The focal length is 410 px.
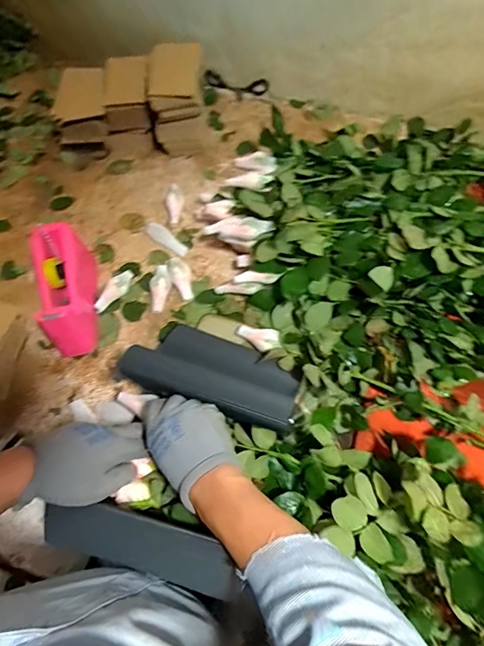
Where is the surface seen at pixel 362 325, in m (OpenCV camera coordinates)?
(0.194, 0.004, 0.667)

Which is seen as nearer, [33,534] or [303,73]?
[33,534]

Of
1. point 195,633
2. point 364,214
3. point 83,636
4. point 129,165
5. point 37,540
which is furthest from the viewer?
point 129,165

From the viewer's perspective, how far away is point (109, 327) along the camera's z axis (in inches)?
27.65

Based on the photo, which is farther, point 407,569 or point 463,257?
point 463,257

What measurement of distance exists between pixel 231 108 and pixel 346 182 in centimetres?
34.0

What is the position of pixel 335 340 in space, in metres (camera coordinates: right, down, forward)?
(0.154, 0.028, 0.683)

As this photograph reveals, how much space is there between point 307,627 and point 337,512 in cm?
17.1

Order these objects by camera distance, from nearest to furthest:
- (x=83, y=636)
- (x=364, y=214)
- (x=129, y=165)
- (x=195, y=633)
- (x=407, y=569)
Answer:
(x=83, y=636) < (x=195, y=633) < (x=407, y=569) < (x=364, y=214) < (x=129, y=165)

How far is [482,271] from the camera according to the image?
642mm

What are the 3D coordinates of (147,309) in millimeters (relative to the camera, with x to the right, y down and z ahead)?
(-162, -22, 710)

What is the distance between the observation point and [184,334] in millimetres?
611

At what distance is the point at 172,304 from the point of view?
72.1 centimetres

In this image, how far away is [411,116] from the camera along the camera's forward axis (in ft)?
2.899

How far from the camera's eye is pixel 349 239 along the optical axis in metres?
0.657

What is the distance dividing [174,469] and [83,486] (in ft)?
0.295

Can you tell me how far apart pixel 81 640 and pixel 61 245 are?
1.847ft

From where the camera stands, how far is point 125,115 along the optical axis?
78.4 centimetres

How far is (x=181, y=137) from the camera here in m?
0.817

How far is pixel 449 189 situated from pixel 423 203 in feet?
0.206

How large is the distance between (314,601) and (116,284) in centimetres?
55.6

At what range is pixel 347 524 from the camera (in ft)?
1.426

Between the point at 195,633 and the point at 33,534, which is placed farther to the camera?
the point at 33,534
